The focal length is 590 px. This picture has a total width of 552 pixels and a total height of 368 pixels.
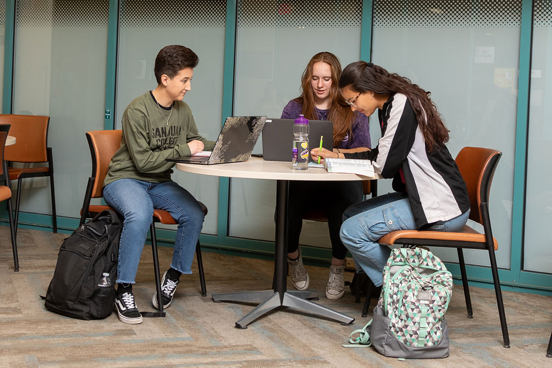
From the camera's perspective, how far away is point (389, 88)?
2.52 metres

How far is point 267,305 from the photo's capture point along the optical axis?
2.79m

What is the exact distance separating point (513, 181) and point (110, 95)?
2.85 meters

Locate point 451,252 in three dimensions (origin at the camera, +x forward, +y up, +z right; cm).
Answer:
(365, -42, 108)

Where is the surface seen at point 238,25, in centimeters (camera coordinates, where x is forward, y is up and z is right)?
(407, 109, -26)

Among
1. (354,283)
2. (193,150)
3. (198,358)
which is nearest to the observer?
(198,358)

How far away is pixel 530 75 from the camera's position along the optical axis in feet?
11.2

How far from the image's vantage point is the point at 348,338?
8.39 ft

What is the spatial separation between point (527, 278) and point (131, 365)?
2390 millimetres

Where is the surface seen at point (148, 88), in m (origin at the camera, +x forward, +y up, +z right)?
(4.34, 0.70, -0.93)

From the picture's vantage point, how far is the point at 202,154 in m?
2.77

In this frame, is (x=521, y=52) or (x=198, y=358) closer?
(x=198, y=358)

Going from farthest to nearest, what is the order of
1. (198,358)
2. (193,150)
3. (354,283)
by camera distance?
(354,283) → (193,150) → (198,358)

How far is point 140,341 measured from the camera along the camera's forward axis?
2432 mm

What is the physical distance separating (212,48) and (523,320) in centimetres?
263

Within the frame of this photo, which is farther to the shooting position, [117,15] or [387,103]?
[117,15]

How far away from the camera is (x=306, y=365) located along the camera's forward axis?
88.3 inches

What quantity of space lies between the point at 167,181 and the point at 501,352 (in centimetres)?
173

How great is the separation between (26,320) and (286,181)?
1.30m

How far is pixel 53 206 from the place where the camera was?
4566 mm

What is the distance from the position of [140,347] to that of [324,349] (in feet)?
2.42

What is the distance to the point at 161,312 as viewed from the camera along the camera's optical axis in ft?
9.08
